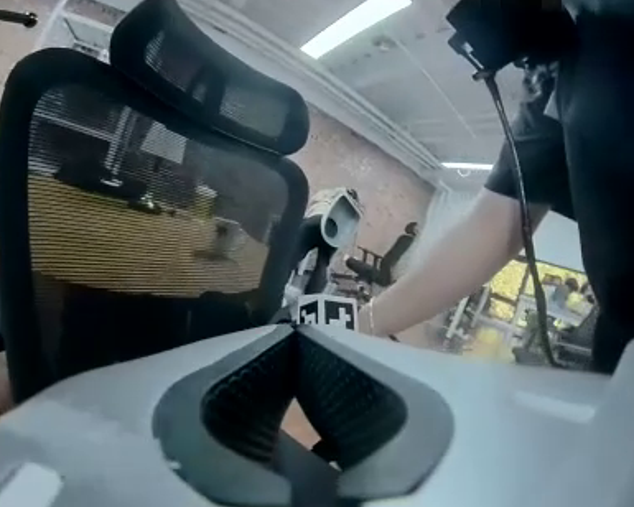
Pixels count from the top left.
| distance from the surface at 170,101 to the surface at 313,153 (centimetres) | 315.3 |
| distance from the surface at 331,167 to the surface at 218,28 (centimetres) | 233.9 |
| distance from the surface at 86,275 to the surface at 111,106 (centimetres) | 21.4 |
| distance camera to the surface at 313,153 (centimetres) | 319.4 |
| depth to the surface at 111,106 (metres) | 0.203 |
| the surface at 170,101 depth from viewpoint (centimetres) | 26.0 |
